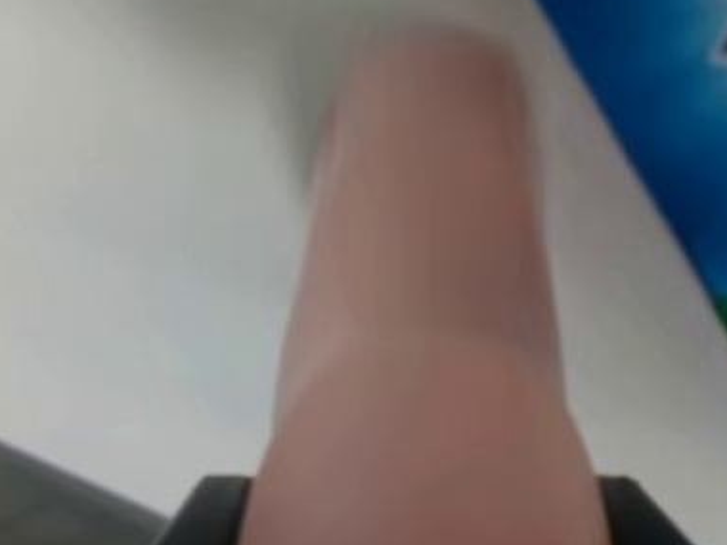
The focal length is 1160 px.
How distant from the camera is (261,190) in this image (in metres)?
0.175

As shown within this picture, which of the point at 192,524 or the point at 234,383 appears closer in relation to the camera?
the point at 192,524

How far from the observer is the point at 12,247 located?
0.194 m

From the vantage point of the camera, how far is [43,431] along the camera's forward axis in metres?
0.215

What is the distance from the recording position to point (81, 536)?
1.479ft

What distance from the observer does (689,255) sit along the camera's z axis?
0.403 ft

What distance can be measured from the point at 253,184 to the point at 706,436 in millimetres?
82

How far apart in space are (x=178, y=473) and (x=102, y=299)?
1.49 inches

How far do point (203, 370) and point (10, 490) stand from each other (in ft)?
0.928

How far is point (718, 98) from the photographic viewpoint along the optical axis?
0.370 feet

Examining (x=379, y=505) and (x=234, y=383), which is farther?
(x=234, y=383)

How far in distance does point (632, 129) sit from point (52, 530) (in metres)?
0.386

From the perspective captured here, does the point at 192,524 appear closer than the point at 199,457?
Yes

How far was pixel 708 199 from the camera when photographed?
0.388ft

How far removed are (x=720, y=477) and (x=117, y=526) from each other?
11.92 inches

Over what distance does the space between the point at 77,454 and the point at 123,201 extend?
0.058 meters

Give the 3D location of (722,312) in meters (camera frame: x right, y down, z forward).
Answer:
(0.039, 0.004, 0.125)

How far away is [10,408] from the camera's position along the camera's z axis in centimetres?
21.4

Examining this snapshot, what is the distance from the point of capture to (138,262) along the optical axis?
0.190m

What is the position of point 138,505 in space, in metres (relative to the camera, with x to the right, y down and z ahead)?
(-0.042, 0.044, 0.220)

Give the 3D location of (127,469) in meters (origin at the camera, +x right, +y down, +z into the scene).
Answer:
(-0.043, 0.036, 0.216)
